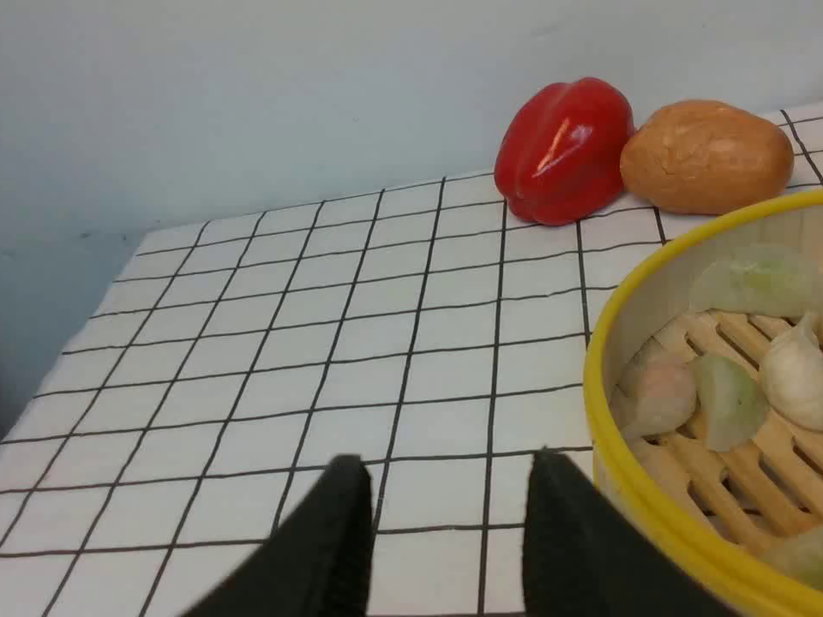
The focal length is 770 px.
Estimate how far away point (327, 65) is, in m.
0.535
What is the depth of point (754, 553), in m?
0.246
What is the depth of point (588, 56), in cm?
52.4
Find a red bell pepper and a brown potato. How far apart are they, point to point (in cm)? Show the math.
Red bell pepper: pixel (570, 129), depth ≈ 45.5 cm
Brown potato: pixel (707, 157), depth ≈ 42.0 cm
Gap across the image ≈ 7.2 cm
Depth gap = 45.5 - 42.0 = 3.5 cm
Total distance = sqrt(gap across the image^2 + depth gap^2) = sqrt(7.2^2 + 3.5^2) = 8.0 cm
